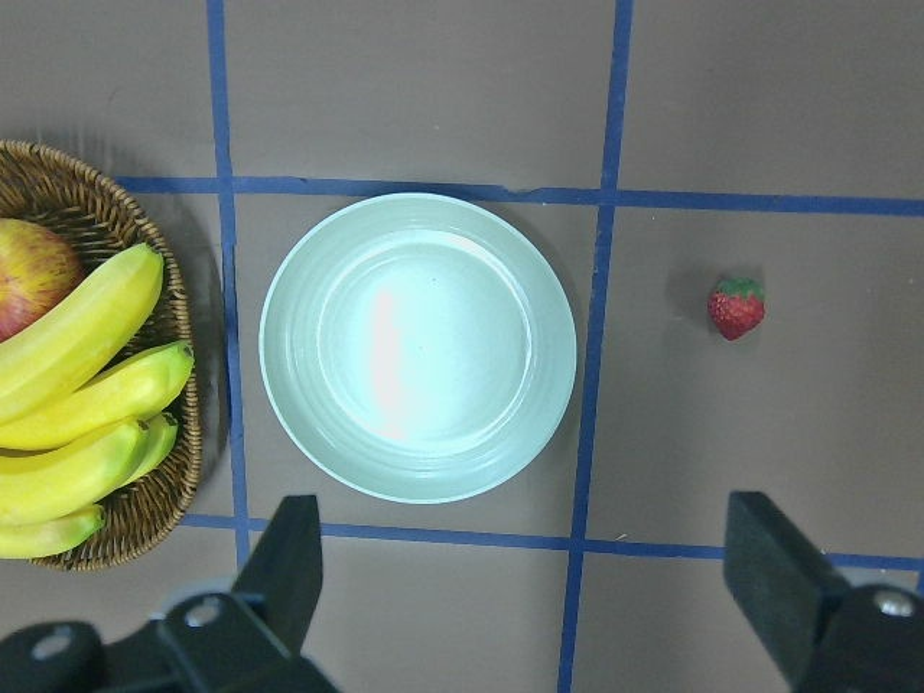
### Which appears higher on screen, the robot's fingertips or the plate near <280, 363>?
The plate near <280, 363> is higher in the photo.

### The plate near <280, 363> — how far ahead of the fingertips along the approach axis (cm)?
Looks like 27 cm.

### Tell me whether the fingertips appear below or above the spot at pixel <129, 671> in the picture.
The fingertips appear above the spot at pixel <129, 671> in the picture.

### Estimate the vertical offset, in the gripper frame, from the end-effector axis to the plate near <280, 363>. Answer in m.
Move 0.03 m down.

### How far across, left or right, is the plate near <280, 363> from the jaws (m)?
Close to 0.14 m to the left.

